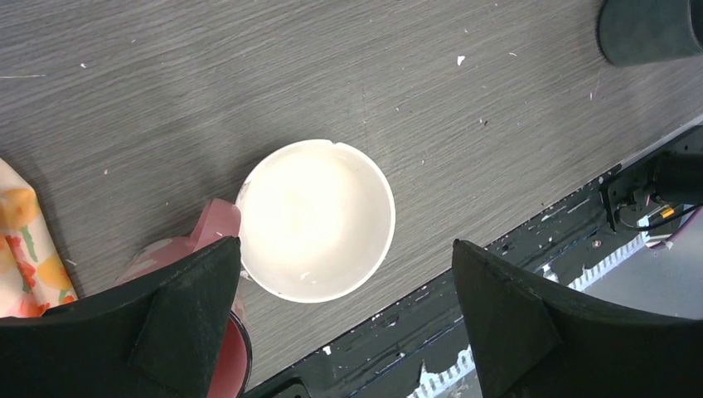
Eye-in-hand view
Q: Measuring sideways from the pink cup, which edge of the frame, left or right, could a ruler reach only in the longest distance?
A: Right
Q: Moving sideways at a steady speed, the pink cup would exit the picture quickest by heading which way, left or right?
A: Left
